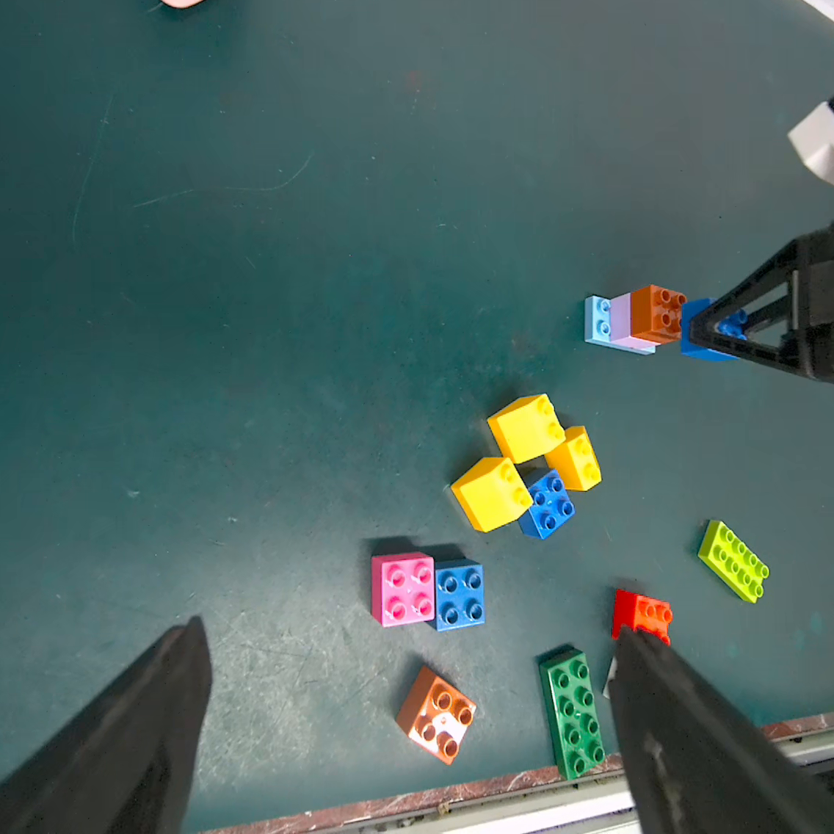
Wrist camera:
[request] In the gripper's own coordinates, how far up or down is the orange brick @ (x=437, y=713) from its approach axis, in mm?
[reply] It's 185mm down in the gripper's frame.
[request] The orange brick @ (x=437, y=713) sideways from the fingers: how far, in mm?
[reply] Roughly 13mm right.
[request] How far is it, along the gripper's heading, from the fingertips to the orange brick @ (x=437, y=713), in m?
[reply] 0.103m.
